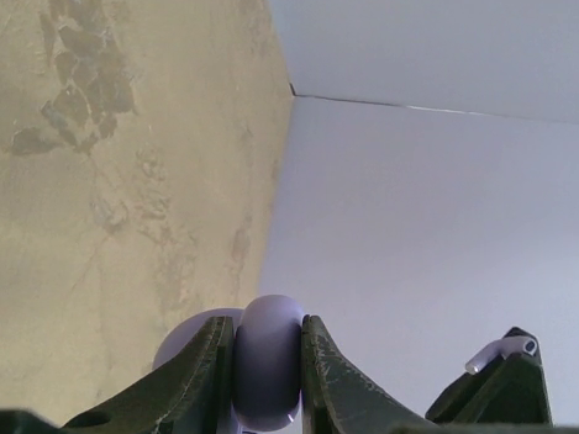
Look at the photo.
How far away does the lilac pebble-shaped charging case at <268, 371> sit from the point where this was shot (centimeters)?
13.0 cm
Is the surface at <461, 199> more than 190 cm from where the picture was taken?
no
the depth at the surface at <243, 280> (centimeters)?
69.5 cm
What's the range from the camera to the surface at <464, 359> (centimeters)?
74.3 cm
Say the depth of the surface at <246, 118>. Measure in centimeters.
59.9 cm
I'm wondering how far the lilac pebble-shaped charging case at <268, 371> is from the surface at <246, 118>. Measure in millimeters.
499 mm
